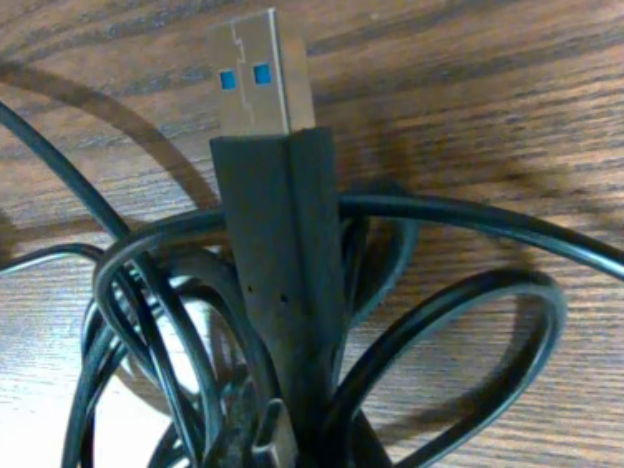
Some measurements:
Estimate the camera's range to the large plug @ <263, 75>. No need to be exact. Relative to the camera, the large plug @ <263, 75> sits at a depth of 65 millimeters.
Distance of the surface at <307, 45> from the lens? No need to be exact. The picture puts the surface at <307, 45> at a depth of 90 millimeters.
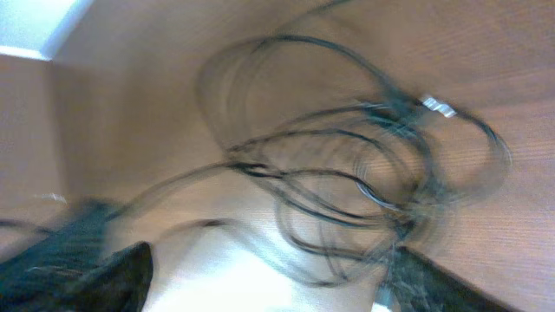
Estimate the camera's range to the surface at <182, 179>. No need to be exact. Relative to the camera, the surface at <182, 179> sits at a depth of 432 millimeters.
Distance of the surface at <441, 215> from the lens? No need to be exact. The picture puts the surface at <441, 215> at a depth of 218 millimeters.
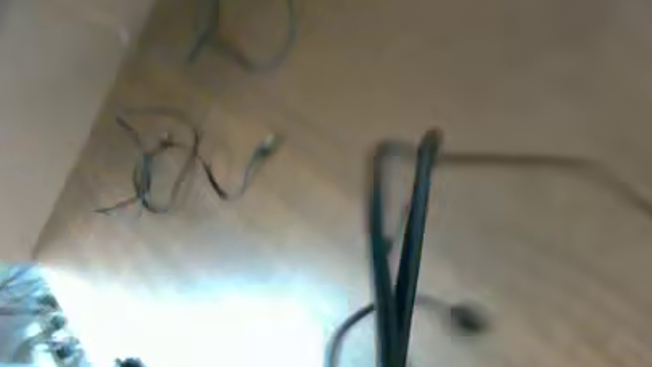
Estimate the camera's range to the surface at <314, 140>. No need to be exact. Relative to the camera, the surface at <314, 140> sits at a depth of 545 millimeters.
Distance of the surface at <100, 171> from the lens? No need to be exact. The picture puts the surface at <100, 171> at a depth of 829 millimeters.
